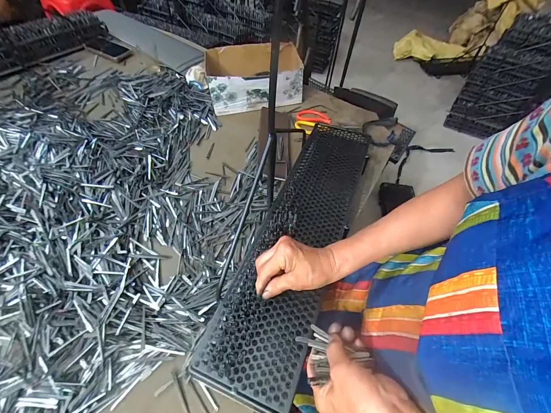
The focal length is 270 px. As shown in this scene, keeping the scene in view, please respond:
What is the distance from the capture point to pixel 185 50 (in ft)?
3.449

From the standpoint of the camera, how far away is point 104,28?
1.079 metres

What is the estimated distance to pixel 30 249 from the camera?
0.507 m

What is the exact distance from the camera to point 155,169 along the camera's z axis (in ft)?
2.161

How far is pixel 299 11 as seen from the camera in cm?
53.1

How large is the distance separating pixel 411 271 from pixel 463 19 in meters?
2.202

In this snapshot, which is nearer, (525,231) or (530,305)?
(530,305)

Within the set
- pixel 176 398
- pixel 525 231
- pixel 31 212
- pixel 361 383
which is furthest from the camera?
pixel 31 212

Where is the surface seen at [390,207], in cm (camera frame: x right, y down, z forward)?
(52.7, 0.3, 122.5)

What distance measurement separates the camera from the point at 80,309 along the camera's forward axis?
17.41 inches

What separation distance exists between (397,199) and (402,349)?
1.054 meters

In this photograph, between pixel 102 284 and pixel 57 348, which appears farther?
pixel 102 284

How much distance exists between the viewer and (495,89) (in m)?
1.336

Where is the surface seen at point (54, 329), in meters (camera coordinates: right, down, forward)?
(-0.349, 0.193, 0.421)

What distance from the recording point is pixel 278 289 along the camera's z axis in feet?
1.226

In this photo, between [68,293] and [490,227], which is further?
[68,293]

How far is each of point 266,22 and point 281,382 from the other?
1554mm

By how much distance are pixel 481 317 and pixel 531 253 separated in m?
0.060

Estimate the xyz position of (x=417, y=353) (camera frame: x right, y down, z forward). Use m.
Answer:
(0.145, 0.150, 0.272)

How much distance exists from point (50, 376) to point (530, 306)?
56.7 cm

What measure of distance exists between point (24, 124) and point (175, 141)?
0.429 m

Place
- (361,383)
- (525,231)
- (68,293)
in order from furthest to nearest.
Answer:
(68,293)
(361,383)
(525,231)

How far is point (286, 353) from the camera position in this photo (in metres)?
0.369
